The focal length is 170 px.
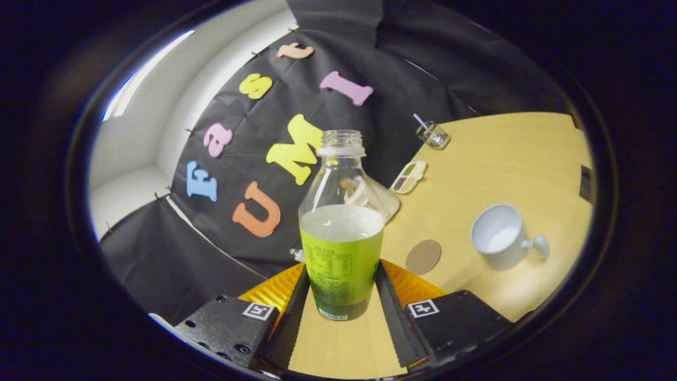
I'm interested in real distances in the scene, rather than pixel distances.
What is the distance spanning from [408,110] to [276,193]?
86.8cm

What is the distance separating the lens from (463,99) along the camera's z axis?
0.67 m

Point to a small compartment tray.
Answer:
(408, 178)

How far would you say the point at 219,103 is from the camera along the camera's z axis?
68.5cm

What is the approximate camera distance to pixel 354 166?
0.11 metres

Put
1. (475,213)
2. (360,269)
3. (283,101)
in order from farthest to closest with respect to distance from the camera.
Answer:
(283,101) > (475,213) > (360,269)

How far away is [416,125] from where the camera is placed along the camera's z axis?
2.495ft

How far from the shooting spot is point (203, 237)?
2.567ft

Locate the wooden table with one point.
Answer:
(492, 169)

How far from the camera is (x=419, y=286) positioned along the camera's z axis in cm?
8.8

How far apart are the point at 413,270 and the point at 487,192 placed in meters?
0.27

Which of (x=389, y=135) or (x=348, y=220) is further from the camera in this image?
(x=389, y=135)

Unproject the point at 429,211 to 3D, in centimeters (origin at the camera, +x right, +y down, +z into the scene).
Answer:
(24.8, 5.7, 44.7)

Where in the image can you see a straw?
[419, 119]

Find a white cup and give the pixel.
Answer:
[500,235]

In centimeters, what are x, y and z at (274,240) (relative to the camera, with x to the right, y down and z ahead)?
(-39.4, 30.5, 89.2)

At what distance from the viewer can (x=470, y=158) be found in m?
0.39

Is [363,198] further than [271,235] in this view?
No

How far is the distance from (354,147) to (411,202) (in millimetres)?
537

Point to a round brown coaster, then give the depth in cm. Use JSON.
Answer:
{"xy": [423, 256], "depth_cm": 34.1}

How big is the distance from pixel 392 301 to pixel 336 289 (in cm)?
4.5

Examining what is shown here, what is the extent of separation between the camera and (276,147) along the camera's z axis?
32.60 inches
